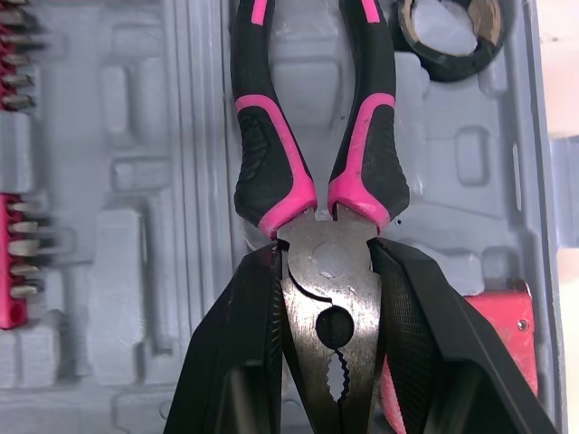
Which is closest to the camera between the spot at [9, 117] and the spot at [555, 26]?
the spot at [9, 117]

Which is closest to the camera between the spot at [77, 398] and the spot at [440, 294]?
the spot at [440, 294]

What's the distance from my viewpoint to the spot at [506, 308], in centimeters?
12.5 cm

